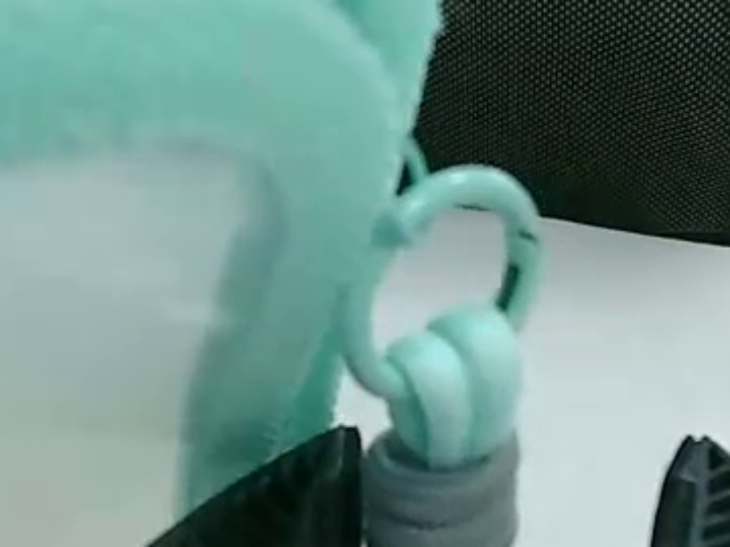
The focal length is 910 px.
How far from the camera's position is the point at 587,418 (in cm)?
32.8

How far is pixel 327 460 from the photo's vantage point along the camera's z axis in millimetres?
126

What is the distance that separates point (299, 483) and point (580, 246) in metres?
0.333

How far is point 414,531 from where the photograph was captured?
120mm

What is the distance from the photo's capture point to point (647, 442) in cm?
31.8

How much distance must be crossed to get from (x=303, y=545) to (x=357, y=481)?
0.019 m

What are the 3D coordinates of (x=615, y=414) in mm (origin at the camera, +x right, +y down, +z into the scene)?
(92, 52, 330)

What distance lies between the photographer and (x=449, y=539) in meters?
0.119

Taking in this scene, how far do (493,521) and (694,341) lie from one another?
27.4 cm

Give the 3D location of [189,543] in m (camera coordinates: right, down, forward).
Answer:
(-0.020, 0.031, 0.106)

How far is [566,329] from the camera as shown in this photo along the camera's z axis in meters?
0.374

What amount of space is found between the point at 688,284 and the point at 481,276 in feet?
0.307

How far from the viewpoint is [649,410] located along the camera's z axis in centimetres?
33.2

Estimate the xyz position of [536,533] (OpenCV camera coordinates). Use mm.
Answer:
(54, 82, 282)

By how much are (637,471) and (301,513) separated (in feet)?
0.723

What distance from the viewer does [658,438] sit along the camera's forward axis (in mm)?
319

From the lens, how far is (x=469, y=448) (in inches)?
4.62
